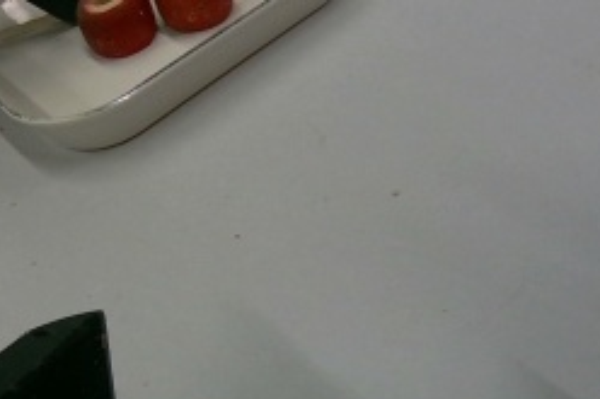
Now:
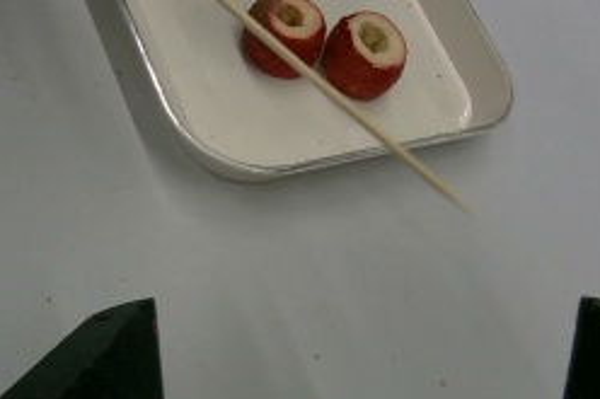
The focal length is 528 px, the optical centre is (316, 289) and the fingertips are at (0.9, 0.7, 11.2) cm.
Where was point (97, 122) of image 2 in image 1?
out of view
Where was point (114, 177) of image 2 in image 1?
[11, 196]
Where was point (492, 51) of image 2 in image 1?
out of view
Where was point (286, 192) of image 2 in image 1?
[168, 128]
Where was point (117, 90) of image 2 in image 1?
[3, 142]
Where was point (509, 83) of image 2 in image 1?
out of view
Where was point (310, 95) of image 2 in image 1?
[166, 48]
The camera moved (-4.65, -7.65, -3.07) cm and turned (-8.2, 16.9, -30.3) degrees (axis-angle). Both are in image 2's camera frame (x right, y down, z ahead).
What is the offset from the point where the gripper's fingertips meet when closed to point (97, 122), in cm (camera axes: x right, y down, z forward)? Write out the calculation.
In image 1: out of view, so can't triangulate
Depth ~ 16.7 cm
Right of the camera = (x - centre x) * depth / focal length = (97 - 316) * 16.7 / 528 = -6.9 cm
Down from the camera = (y - centre y) * depth / focal length = (122 - 289) * 16.7 / 528 = -5.3 cm
From the fingertips = (right, down, depth) - fingertips = (-6.9, -5.3, 16.7) - (0.9, 0.7, 11.2) = (-7.8, -6.0, 5.5) cm
Is that point where the fingertips would close? no
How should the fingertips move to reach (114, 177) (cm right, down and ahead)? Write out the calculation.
In image 1: (11, 196)
Lens distortion: small
With the camera's turn undone = (11, 196) rotated by (8.2, -16.9, 30.3) degrees = (-119, -154)
Disparity in y = -154 - 177 = -331 px
Pixels from centre = -154 - 289 = -443 px
Depth = (focal length * move down - pixels from centre * move ahead) / disparity = (528 * (-7.65) - (-443) * (-3.07)) / (-331) = (-4039.2 - 1360.01) / (-331) = -5399.21 / (-331) = 16.3 cm
Right of the camera = (x - centre x) * depth / focal length = (114 - 316) * 16.3 / 528 = -6.2 cm
Down from the camera = (y - centre y) * depth / focal length = (177 - 289) * 16.3 / 528 = -3.5 cm
From the fingertips = (right, down, depth) - fingertips = (-6.2, -3.5, 16.3) - (0.9, 0.7, 11.2) = (-7.1, -4.2, 5.1) cm
Is that point where the fingertips would close? no
